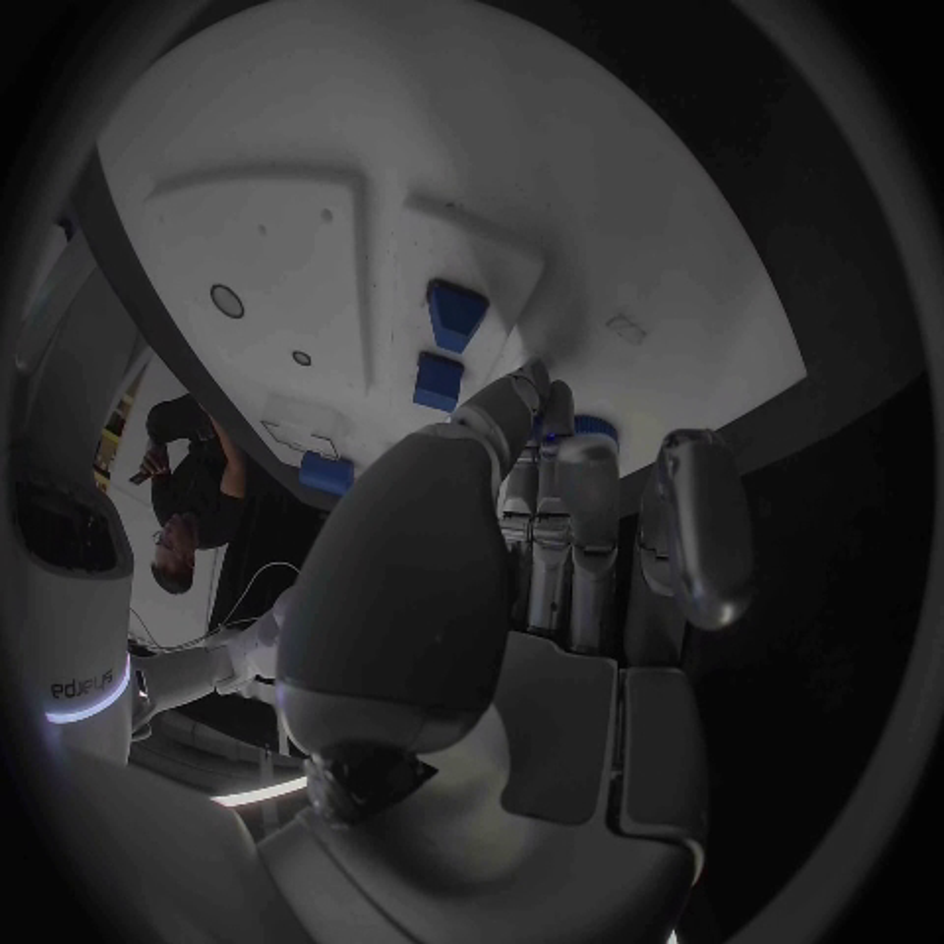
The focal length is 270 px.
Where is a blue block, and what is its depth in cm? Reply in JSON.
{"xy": [457, 313], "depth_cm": 9.1}
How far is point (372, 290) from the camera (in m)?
0.10
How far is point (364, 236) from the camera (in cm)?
8.2
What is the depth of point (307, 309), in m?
0.10
